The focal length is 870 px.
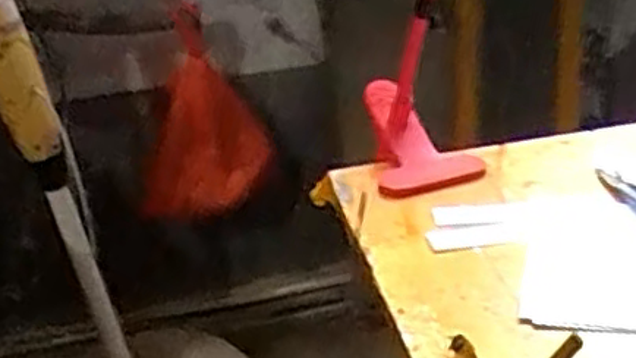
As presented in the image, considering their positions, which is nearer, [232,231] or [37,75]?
[37,75]

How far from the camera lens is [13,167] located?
62.27 inches

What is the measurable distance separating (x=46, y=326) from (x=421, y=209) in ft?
3.896

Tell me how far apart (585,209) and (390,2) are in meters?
1.061

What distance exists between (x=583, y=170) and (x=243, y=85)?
3.611ft

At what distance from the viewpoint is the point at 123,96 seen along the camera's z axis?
5.001 ft

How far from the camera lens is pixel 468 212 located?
1.731 ft

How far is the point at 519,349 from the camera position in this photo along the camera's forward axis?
41.1cm

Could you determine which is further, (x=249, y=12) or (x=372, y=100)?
(x=249, y=12)

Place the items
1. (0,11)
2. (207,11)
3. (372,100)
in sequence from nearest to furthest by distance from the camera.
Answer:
(372,100) → (0,11) → (207,11)

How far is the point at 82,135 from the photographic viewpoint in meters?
1.570

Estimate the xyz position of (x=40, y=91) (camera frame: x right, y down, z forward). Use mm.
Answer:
(-374, -118, 1195)

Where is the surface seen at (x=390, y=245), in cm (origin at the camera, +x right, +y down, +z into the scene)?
(4.2, 3.9, 50.5)

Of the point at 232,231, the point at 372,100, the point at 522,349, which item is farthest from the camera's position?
the point at 232,231

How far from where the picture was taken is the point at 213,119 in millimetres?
1498

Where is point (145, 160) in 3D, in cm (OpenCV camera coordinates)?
(-30.4, -3.3, 156.1)

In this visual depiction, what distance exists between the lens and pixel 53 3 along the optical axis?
4.601 ft

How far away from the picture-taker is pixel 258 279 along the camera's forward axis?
1694 millimetres

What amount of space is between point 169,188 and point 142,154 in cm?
7.5

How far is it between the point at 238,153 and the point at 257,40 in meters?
0.213

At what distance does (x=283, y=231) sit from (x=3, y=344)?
20.54 inches

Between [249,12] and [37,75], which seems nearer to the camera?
[37,75]

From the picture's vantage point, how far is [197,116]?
1.510 meters
